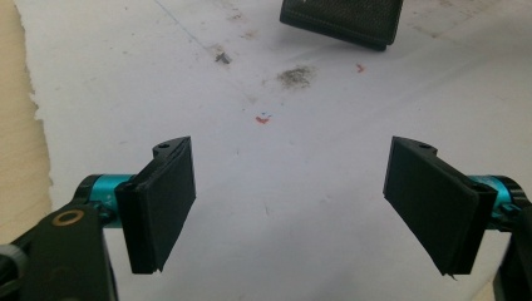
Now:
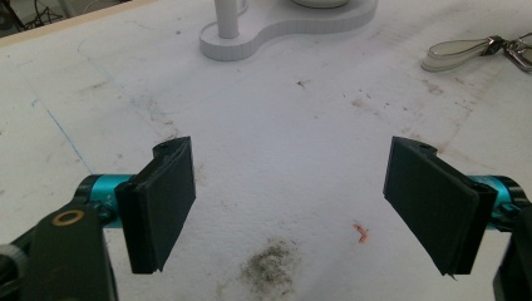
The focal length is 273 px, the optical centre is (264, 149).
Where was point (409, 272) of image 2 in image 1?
[388, 88]
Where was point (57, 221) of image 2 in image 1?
on the gripper
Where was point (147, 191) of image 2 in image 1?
on the gripper
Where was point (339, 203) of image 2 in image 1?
[348, 55]
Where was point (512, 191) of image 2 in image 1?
on the gripper
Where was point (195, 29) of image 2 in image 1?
out of view
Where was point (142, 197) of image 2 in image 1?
on the gripper
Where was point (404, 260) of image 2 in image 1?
[386, 82]
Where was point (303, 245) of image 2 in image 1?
[319, 70]
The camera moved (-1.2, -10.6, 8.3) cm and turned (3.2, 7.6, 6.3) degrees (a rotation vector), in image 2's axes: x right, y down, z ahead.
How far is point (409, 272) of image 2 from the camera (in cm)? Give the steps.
Same point in image 1: (388, 88)
Lens distortion: small
Without the rotation = (388, 88) rotated by (-3.2, -7.6, -6.3) degrees = (339, 96)
Disparity in y = 96 - 272 = -176 px
Pixels from centre = 96 - 149 = -53 px
Depth = (focal length × move down - pixels from centre × move ahead) / disparity = (273 × (-10.6) - (-53) × 8.3) / (-176) = (-2893.8 - (-439.9)) / (-176) = -2453.9 / (-176) = 13.9 cm
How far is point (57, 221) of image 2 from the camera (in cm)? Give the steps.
Same point in image 1: it moves with the camera, so can't triangulate
Estimated depth ≈ 6.2 cm
